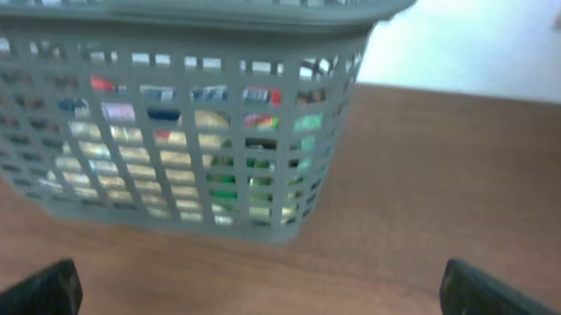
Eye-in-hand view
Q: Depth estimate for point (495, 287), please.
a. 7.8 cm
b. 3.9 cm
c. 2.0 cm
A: a
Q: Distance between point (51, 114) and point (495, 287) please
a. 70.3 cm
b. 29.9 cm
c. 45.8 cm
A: b
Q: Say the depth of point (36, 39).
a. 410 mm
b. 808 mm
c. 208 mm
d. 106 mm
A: c
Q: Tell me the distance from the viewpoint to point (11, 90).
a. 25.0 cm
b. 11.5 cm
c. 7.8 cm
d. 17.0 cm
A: a
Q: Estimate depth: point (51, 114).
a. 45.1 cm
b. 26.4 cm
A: b
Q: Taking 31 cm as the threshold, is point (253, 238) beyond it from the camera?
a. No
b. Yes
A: b
